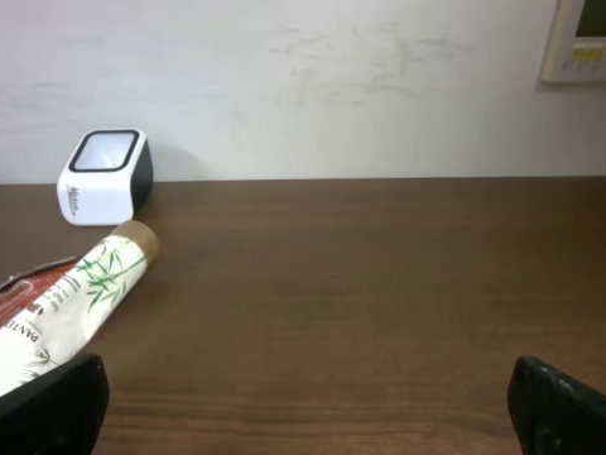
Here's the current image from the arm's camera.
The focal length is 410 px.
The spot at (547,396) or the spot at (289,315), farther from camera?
spot at (289,315)

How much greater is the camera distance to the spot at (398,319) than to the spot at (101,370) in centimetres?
26.3

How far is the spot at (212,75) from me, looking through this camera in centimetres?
56.0

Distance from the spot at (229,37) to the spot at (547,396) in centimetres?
55.7

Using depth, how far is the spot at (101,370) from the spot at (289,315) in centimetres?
27.7

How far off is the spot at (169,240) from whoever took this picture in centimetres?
48.0

